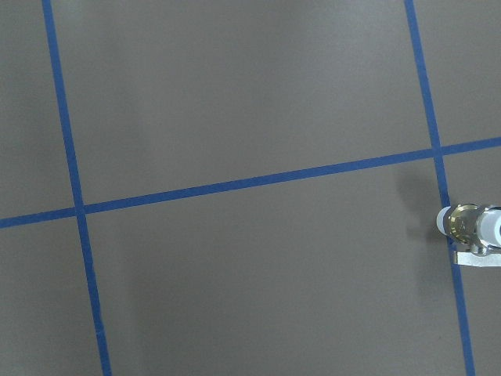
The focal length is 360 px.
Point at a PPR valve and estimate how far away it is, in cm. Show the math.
Position in the image: (472, 225)
Edges: (468, 204), (468, 265)
Size in the image = 265 - 204 = 61 px
True size: about 6.0 cm
Depth = focal length * true size / size in the image = 360 * 6.0 / 61 = 35.4 cm
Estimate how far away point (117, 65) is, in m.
0.399
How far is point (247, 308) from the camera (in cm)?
40.2
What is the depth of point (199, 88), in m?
0.399
